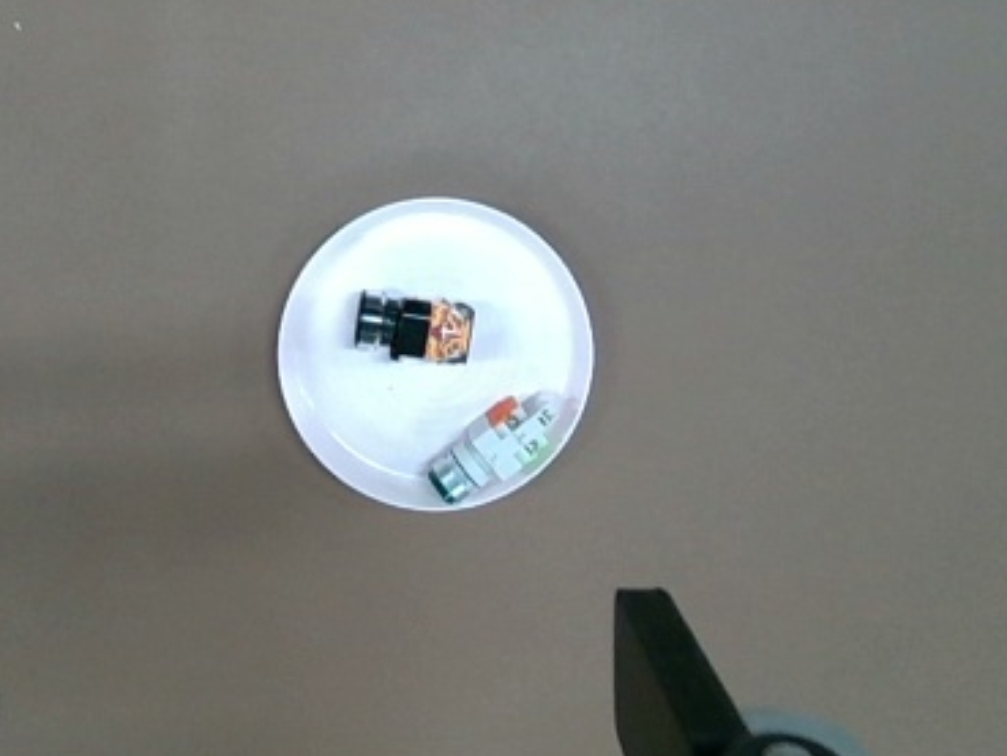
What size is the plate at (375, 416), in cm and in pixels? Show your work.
Actual size ≈ 18.5 cm
Opposite edges: (279, 356), (593, 356)
Size in pixels = 593 − 279 = 314 px
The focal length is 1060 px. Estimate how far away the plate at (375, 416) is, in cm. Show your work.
Depth = focal length × actual size ÷ size in pixels = 1060 × 18.5 ÷ 314 = 62.5 cm
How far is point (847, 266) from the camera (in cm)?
63.0
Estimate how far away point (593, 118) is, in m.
0.630
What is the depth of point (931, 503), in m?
0.634
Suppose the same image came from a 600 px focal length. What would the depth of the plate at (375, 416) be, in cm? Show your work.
Depth = focal length × actual size ÷ size in pixels = 600 × 18.5 ÷ 314 = 35.4 cm
